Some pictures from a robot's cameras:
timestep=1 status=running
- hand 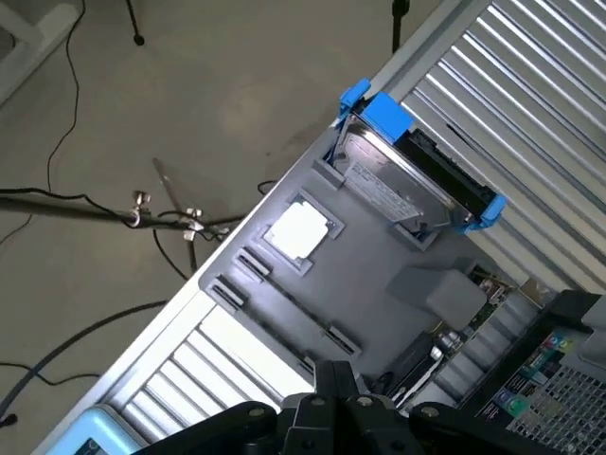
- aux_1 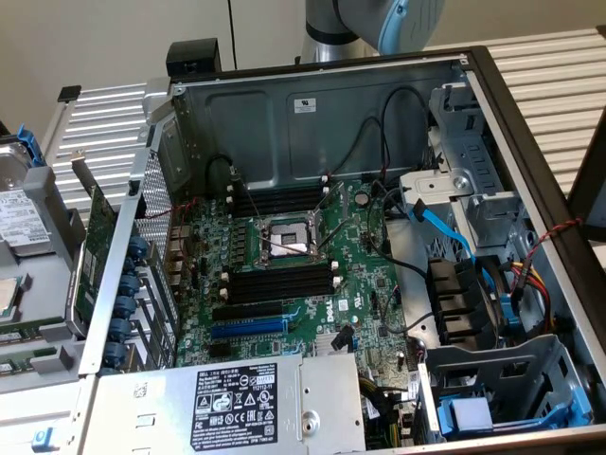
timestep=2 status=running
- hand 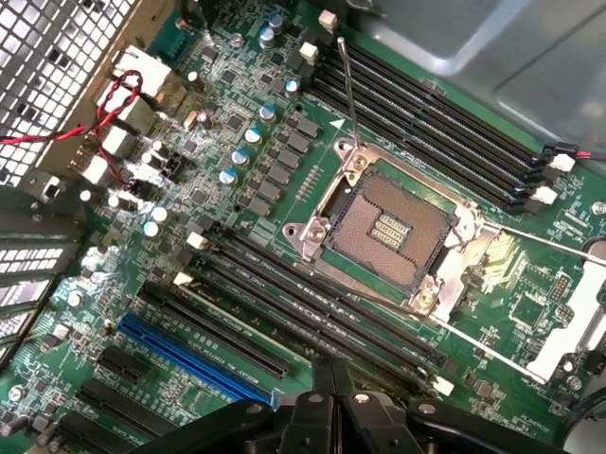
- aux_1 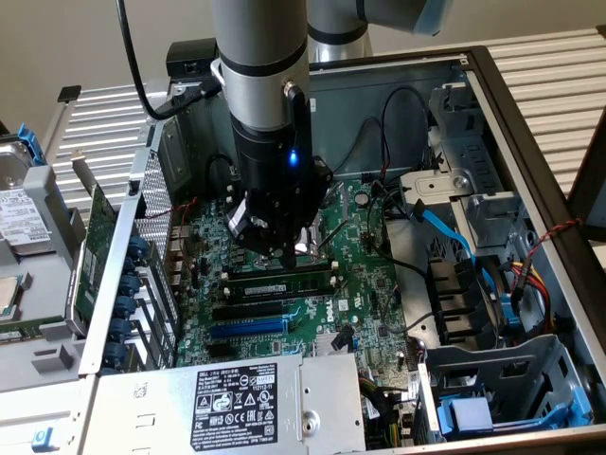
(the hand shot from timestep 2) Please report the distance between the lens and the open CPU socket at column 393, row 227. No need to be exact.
About 21 centimetres from the camera.
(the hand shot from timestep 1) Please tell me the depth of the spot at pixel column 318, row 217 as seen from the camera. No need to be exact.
Somewhere near 35 centimetres.
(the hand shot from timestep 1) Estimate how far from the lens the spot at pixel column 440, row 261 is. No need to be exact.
It's 36 centimetres away.
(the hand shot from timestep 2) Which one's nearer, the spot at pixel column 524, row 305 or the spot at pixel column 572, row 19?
Looks like the spot at pixel column 572, row 19.
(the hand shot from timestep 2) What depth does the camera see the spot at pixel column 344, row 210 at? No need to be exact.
I'd say 21 centimetres.
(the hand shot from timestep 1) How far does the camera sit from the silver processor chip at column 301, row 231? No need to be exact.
35 centimetres from the camera.
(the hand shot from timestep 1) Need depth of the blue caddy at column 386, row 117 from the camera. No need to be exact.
Roughly 21 centimetres from the viewpoint.
